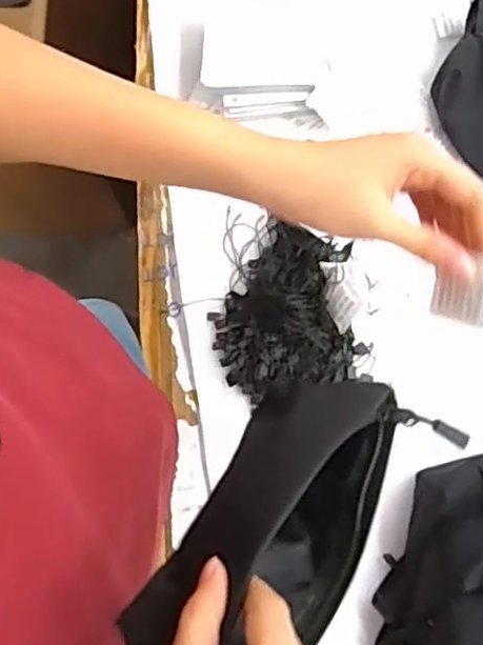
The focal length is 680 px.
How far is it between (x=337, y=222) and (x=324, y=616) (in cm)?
18.4

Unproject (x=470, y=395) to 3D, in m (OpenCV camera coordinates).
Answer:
(0.182, 0.055, 0.552)

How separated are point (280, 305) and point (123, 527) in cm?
21.8

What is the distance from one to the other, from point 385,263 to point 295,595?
29.4 cm

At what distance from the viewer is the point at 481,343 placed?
55.9cm

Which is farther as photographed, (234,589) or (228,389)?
(228,389)

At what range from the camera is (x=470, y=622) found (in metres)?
0.446

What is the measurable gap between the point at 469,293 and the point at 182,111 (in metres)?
0.176

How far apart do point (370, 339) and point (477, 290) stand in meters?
0.206

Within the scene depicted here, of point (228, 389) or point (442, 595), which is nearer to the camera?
point (442, 595)

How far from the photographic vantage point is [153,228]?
58.2 cm

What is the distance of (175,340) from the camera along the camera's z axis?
22.05 inches

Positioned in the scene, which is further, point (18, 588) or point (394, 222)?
point (394, 222)

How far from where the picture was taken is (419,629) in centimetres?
48.6

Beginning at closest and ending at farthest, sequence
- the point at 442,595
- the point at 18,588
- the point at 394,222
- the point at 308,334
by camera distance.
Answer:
the point at 18,588, the point at 394,222, the point at 442,595, the point at 308,334

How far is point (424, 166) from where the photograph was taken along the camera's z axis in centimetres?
33.7

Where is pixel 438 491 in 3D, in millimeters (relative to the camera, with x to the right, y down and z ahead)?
(135, 113, 486)

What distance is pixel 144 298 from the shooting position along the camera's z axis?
57.5 centimetres

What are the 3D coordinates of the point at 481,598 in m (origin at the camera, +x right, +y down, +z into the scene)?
(0.150, 0.168, 0.454)

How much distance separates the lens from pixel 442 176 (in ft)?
1.112

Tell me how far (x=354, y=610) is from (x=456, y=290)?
0.268 meters

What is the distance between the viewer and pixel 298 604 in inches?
13.45

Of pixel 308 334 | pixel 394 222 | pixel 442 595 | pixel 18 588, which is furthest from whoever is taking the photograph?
pixel 308 334
